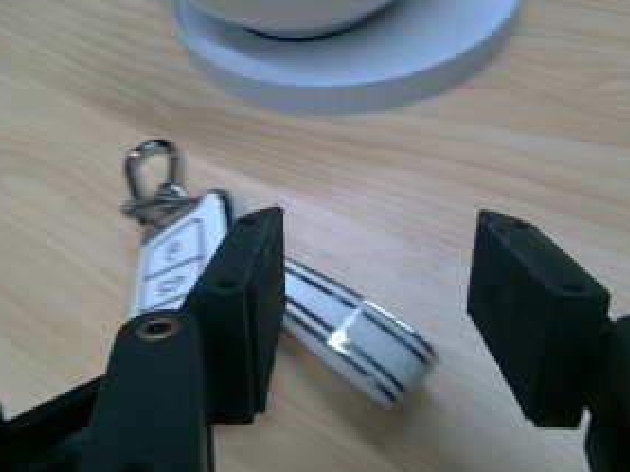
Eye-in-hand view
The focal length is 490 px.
The camera sees the point at [363, 372] at a depth of 11.8 cm.
Of the silver metal clasp at [150, 181] and the point at [388, 232], the lower depth value goes to the point at [388, 232].
In this image, the depth of the point at [341, 67] is roughly 19.3 cm.
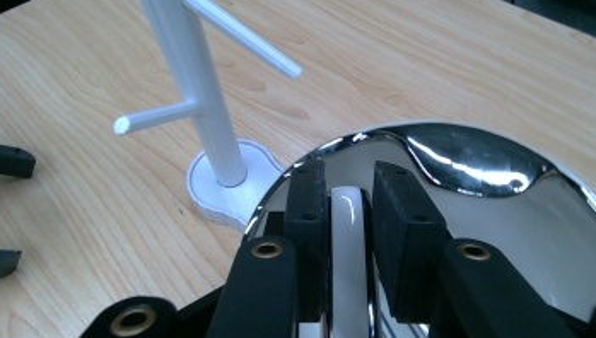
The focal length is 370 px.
The camera sees the point at [28, 241] at a depth of 24.5 cm.
Of the point at [412, 115] and the stand at [205, 104], the lower depth value goes to the stand at [205, 104].
In this image, the depth of the point at [296, 209] is roughly 8.3 cm.
